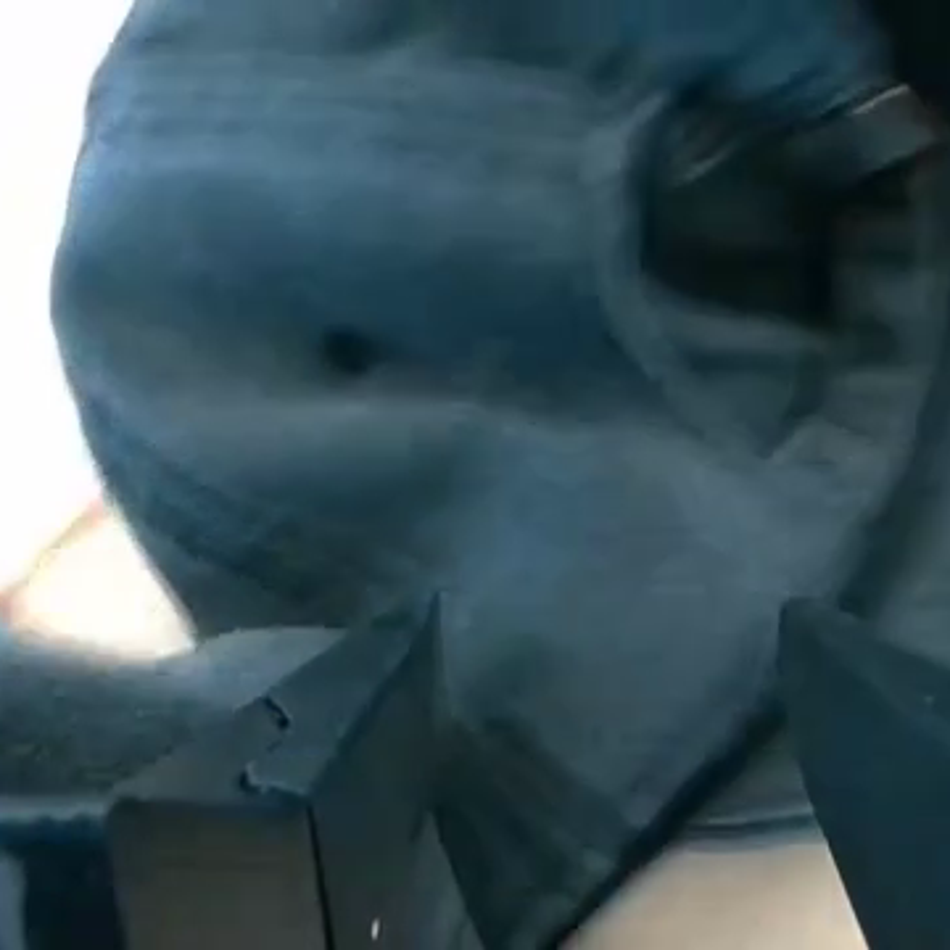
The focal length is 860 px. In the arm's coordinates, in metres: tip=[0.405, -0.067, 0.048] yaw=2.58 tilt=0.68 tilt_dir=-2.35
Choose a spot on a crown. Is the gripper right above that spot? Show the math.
Crown: pixel (481, 397)
Going straight down, the gripper lands at: (579, 654)
Gap right in the image ≈ -0.016 m
Gap up in the image ≈ 0.044 m
Image right, in the arm's axes = (cos(yaw), sin(yaw)) = (cos(2.58), sin(2.58)) = (-0.846, 0.533)
Image up, in the arm's axes = (-sin(yaw), cos(yaw)) = (-0.533, -0.846)
Move = gap right × image right + gap up × image up = -0.016 × (-0.846, 0.533) + 0.044 × (-0.533, -0.846) = (-0.010, -0.046) m
Goal = tip + move = (0.405, -0.067) + (-0.010, -0.046) = (0.395, -0.113) m
Length of the move = √((-0.010)² + (-0.046)²) = 0.047 m
Lined up (within 0.02 m)? 0.047 ≥ 0.02, so no
